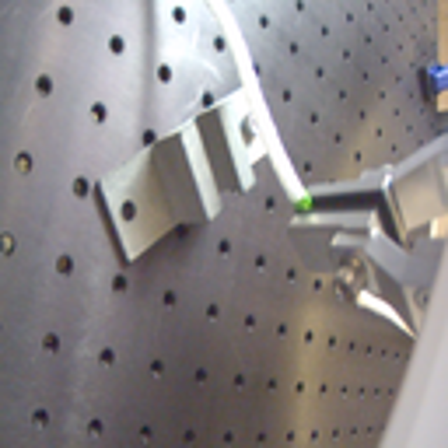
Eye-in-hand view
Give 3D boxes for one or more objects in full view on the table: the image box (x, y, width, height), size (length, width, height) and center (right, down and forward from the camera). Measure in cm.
1. silver metal bracket: [98, 91, 168, 171], [8.3, 3.0, 2.9], [-1.0, -2.0, 15.9] cm

